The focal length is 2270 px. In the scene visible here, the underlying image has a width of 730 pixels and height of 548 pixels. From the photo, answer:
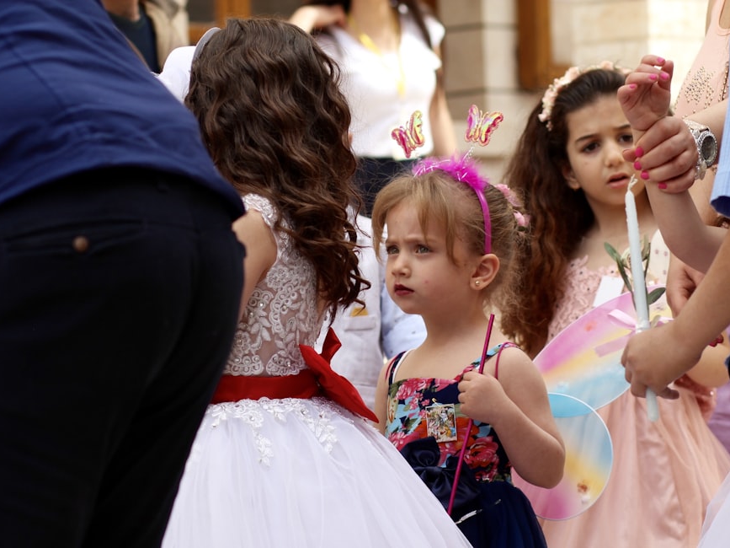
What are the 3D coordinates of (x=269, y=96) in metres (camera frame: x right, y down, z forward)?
(-0.22, -0.40, 5.14)

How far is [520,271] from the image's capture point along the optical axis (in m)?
7.19

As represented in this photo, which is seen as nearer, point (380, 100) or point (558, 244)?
point (558, 244)

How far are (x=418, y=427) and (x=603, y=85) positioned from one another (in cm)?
233

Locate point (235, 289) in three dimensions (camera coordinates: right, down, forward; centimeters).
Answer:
(-18, 2, 311)

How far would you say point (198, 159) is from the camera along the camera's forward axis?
2996 millimetres

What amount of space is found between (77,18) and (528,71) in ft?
40.1

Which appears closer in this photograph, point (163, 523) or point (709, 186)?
point (163, 523)

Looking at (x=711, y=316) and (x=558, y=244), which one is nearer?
(x=711, y=316)

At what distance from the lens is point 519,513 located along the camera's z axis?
18.3ft

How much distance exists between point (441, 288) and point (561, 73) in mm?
8816

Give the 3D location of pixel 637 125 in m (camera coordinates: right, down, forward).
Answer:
(0.53, -0.29, 4.42)

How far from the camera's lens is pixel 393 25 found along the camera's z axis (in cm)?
1050

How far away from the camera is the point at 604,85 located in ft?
25.5

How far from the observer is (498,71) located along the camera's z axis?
15.1m

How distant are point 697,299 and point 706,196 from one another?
1.16 m

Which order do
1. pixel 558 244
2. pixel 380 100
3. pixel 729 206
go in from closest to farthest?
pixel 729 206, pixel 558 244, pixel 380 100

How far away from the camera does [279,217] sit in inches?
197

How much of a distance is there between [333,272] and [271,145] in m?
0.34

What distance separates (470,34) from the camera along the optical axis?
1512 cm

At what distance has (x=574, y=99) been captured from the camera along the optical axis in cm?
787

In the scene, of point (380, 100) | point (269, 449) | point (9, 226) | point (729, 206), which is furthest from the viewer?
point (380, 100)

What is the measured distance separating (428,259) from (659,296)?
890 millimetres
